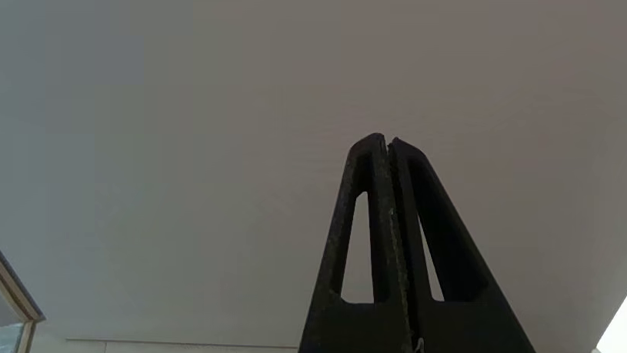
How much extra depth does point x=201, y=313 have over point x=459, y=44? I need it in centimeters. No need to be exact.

Approx. 33cm

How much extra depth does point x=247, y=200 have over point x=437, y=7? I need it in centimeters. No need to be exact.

Approx. 18cm

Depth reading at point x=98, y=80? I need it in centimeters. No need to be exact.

Approx. 55cm

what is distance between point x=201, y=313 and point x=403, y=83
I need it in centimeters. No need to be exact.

Approx. 52cm

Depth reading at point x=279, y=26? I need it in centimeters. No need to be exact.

Approx. 49cm

